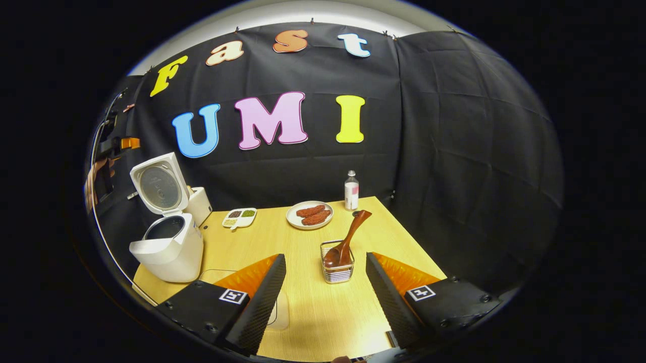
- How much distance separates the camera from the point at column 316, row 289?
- 0.333 meters
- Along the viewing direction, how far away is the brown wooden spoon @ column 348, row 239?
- 0.376 meters
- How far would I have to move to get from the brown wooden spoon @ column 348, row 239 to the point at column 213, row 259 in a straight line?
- 0.468 meters
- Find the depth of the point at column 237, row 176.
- 0.780 meters
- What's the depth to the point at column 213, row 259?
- 0.405 meters
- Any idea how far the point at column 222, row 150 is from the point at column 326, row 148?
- 0.558 meters
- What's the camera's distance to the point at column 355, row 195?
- 0.685 meters
